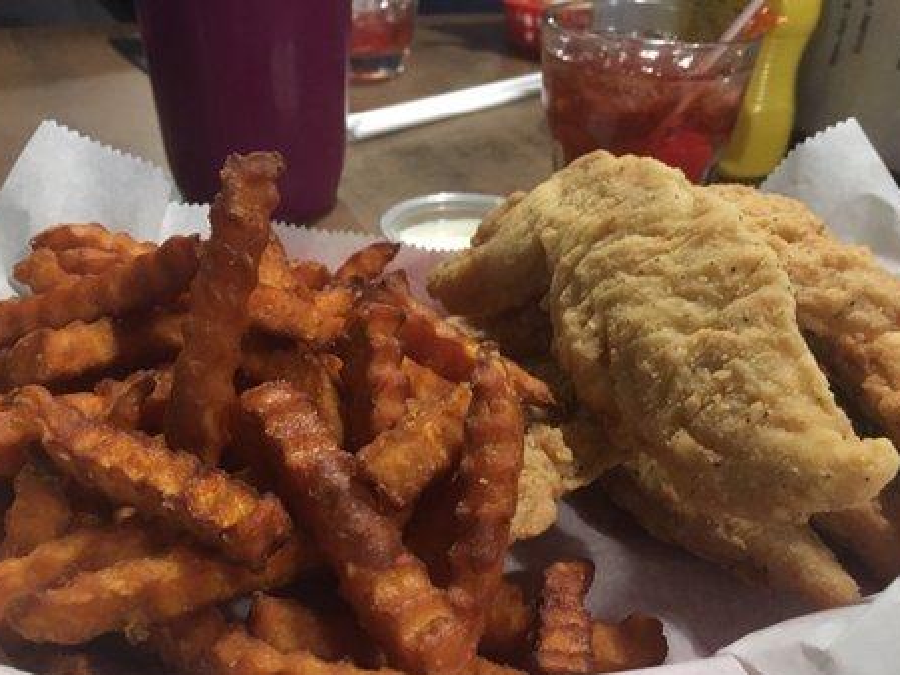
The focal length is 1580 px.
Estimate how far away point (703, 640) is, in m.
0.38
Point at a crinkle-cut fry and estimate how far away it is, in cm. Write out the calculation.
Location: (222, 307)
Edge pixels: (190, 450), (257, 152)
Span in the image = √((257 − 190)² + (450 − 152)²) = 305 px
Actual span ≈ 6.8 cm
Distance from the camera = focal length × actual span / span in the image = 1580 × 6.8 / 305 = 35.2 cm
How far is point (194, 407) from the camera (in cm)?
34.9
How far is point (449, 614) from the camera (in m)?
0.32
